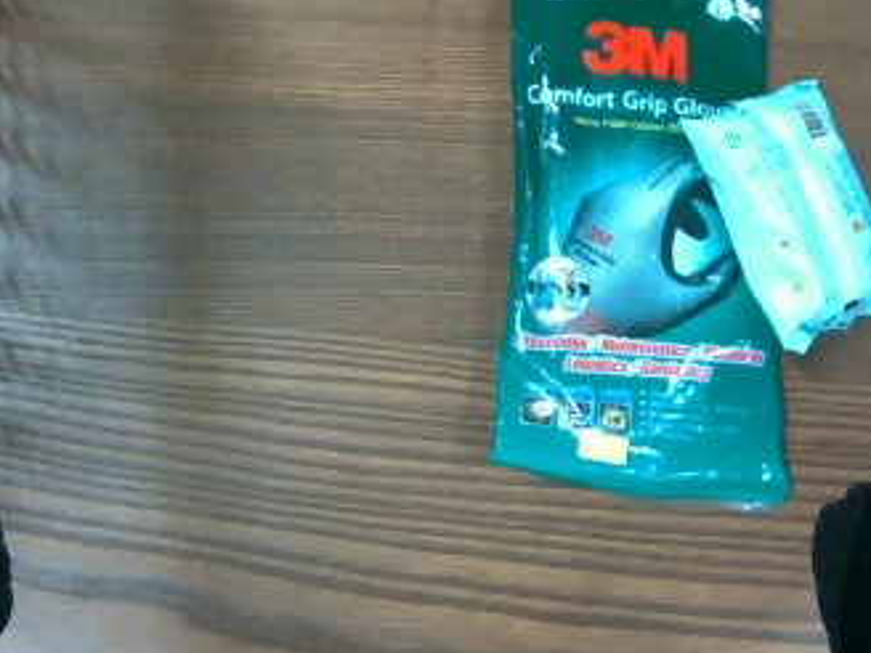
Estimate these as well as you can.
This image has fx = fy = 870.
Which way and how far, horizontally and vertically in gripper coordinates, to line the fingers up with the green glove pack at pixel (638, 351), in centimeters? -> The sideways and vertical offset from the gripper's axis to the green glove pack at pixel (638, 351) is 9.9 centimeters right and 15.6 centimeters down.
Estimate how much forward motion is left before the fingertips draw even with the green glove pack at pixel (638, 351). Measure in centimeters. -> Still 26.3 centimeters.
